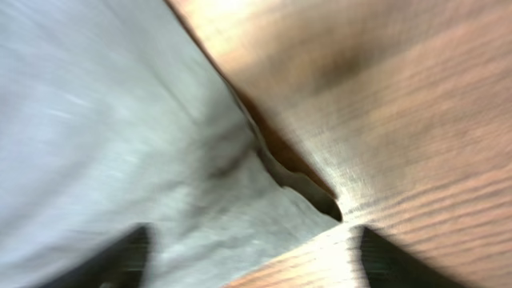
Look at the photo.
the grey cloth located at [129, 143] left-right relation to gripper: left
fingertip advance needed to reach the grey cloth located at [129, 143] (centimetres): 8.4
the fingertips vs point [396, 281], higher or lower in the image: higher
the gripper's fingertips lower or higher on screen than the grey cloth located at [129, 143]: lower
